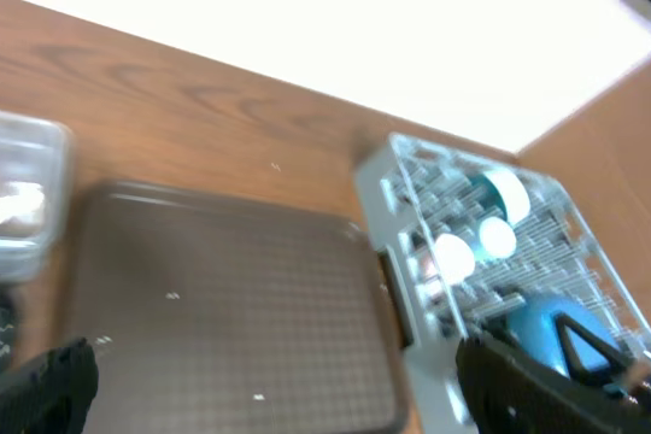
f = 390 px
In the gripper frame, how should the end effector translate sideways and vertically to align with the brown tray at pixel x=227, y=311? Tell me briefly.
The gripper should go 5.4 cm left and 22.4 cm down.

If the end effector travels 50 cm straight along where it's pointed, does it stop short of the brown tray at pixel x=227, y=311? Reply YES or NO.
NO

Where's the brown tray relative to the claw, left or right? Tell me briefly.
I'm going with left.

